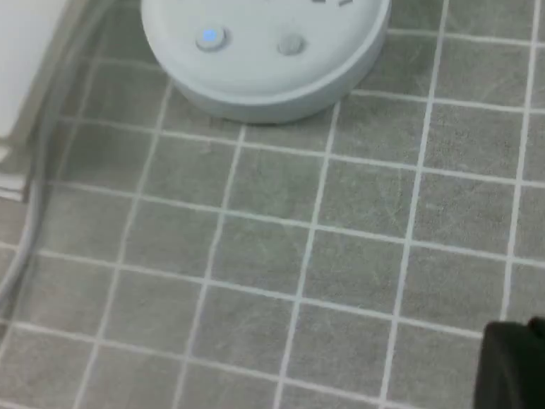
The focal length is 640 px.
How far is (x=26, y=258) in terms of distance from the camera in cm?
34.5

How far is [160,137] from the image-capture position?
358 millimetres

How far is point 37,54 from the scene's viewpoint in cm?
34.1

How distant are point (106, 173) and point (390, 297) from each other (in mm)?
167

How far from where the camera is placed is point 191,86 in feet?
1.099

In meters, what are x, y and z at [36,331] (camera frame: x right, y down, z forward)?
(-0.121, 0.065, 0.335)

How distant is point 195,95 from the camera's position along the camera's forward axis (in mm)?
341

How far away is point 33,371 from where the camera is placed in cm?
32.9

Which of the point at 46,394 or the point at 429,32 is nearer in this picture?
the point at 46,394

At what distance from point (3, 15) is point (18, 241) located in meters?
0.122

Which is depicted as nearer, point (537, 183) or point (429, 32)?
point (537, 183)

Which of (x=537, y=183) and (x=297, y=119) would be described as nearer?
(x=537, y=183)

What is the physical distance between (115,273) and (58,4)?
14.8 centimetres

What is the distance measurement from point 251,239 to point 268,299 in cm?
3.3

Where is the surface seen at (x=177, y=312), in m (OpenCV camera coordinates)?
(-0.048, 0.055, 0.327)

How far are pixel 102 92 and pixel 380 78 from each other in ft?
0.520

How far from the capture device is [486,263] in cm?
31.1

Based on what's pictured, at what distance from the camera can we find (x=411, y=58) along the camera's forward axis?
350mm

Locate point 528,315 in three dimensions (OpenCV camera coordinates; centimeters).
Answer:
(12.1, 5.3, 30.1)

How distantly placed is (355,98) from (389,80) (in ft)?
0.069

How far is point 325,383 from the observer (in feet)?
1.004
